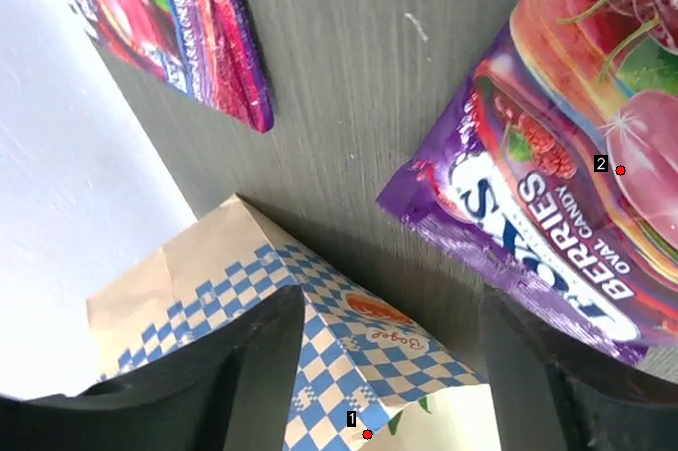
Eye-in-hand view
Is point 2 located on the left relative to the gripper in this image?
no
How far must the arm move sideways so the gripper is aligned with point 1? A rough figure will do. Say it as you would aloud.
left by twelve millimetres
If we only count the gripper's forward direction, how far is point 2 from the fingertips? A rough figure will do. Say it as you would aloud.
twenty millimetres
